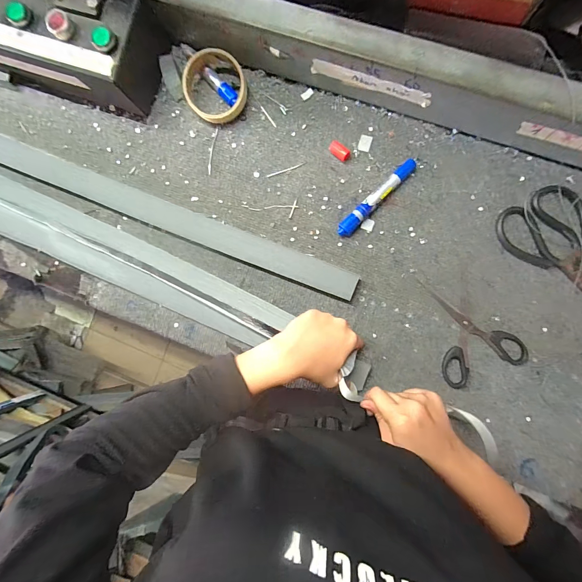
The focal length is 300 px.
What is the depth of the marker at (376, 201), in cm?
41.5
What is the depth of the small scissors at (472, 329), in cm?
40.3
